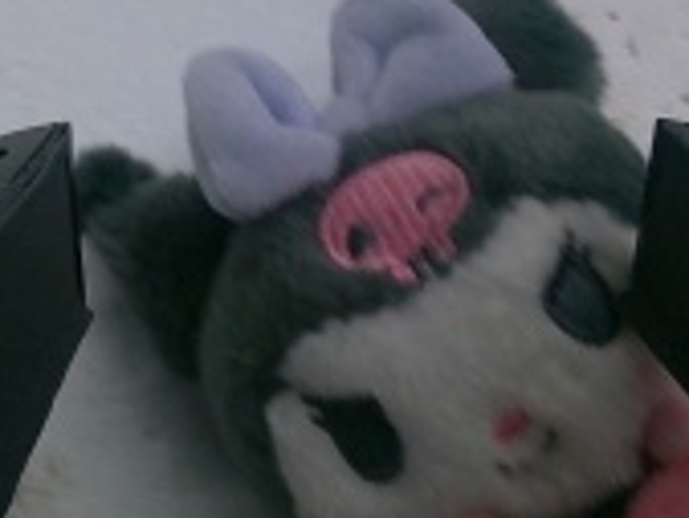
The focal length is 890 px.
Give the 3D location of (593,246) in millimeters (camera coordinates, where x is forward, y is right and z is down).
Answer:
(104, 28, -2)

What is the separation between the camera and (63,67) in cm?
17.5

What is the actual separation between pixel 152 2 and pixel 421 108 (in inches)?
3.63

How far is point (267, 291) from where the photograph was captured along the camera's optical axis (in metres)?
0.101

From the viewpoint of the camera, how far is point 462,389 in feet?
0.316

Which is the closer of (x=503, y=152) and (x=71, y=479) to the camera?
(x=503, y=152)

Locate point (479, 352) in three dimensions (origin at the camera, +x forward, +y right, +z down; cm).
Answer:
(9.7, 1.4, 1.0)

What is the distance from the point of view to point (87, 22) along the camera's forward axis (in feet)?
0.594

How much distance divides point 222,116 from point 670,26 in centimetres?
13.1

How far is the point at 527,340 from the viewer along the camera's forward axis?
0.098 meters

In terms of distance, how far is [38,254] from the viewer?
0.090 meters

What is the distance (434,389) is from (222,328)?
0.027 meters

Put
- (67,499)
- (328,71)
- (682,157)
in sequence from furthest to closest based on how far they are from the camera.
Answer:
1. (328,71)
2. (67,499)
3. (682,157)

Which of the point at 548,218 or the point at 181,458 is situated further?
the point at 181,458

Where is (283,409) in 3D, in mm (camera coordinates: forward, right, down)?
(101, -7, 17)

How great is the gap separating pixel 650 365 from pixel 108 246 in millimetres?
78

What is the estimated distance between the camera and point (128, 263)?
0.131m

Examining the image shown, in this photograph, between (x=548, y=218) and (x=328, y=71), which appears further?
(x=328, y=71)

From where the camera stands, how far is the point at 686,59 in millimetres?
195

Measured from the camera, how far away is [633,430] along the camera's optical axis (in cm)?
9.8

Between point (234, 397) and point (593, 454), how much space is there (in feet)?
0.131

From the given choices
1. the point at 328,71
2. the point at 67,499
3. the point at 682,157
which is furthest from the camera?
the point at 328,71

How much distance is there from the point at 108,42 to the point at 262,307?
0.101 metres
